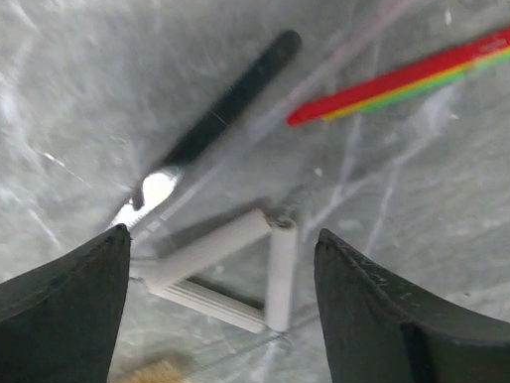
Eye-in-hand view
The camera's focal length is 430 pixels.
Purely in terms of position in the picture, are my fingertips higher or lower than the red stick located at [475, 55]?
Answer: lower
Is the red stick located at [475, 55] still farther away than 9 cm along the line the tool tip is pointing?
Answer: no
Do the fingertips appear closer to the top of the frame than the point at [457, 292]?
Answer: yes
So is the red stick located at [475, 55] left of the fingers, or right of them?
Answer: right
